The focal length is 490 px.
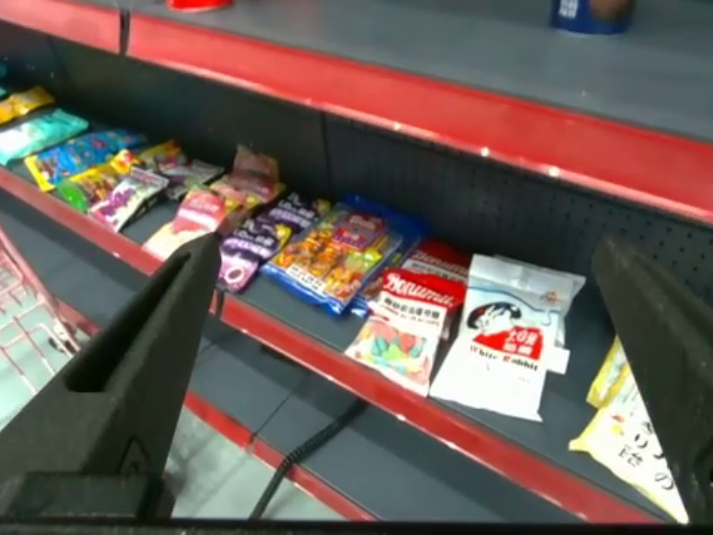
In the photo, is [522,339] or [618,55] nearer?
[618,55]

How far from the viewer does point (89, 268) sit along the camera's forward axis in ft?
4.61

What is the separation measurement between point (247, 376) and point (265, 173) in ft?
1.53

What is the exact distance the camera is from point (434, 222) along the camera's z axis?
2.757 ft

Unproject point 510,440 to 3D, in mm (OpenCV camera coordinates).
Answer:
(186, 208, 582)

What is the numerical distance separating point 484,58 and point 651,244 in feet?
1.38

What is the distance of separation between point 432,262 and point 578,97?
48.2 cm

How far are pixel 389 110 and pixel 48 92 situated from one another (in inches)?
53.02

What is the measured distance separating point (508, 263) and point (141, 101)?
2.962 feet

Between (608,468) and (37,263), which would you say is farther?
(37,263)

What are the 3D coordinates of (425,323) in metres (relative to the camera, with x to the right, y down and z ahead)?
(0.097, 0.077, 0.668)

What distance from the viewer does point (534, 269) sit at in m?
0.69

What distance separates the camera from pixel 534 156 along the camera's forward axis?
1.054 ft

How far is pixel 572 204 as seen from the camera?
674 millimetres

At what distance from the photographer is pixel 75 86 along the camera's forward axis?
1252 mm

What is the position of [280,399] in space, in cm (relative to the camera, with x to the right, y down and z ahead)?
(-16.6, 29.3, 109.2)

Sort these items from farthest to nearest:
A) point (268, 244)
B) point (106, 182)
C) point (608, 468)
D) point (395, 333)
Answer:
point (106, 182) → point (268, 244) → point (395, 333) → point (608, 468)

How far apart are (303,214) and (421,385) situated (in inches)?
15.62

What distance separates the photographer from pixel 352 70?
14.89 inches

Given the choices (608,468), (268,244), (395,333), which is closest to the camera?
(608,468)

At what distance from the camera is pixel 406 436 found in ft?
3.32

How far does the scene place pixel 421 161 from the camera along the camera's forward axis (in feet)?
2.55

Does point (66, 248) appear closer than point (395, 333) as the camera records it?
No
